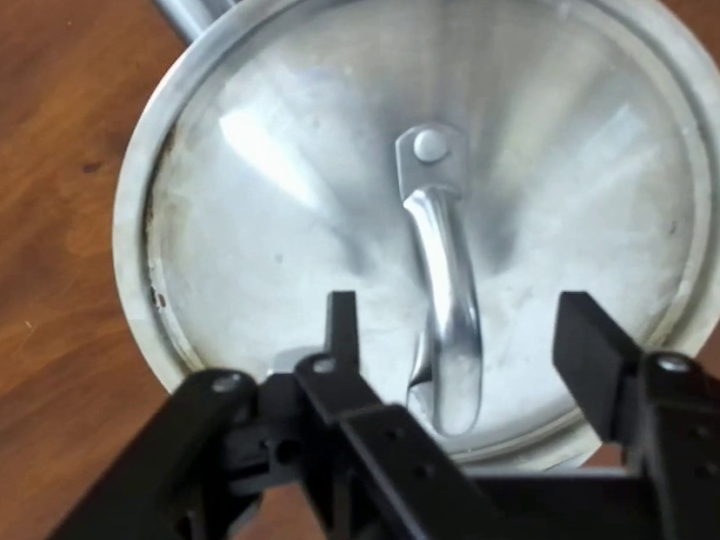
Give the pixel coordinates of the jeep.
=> This photo doesn't show any jeep.
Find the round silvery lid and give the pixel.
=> 321,254
